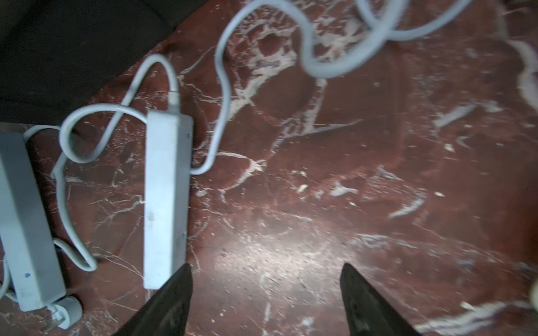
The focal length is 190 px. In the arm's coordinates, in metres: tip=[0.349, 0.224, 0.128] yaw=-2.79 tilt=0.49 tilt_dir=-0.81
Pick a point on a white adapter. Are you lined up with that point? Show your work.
White adapter: at (169, 128)
Where the gripper would land: (287, 214)
Error right in the image ≈ -0.103 m
Error up in the image ≈ 0.079 m
Image right, in the arm's axes = (cos(yaw), sin(yaw)) = (cos(-2.79), sin(-2.79)) = (-0.939, -0.344)
Image up, in the arm's axes = (-sin(yaw), cos(yaw)) = (0.344, -0.939)
Move = error right × image right + error up × image up = -0.103 × (-0.939, -0.344) + 0.079 × (0.344, -0.939) = (0.124, -0.039) m
Target = tip + move = (0.349, 0.224) + (0.124, -0.039) = (0.473, 0.185) m
Length of the move = √(0.124² + (-0.039)²) = 0.130 m
Lined up (within 0.02 m)? 0.130 ≥ 0.02, so no
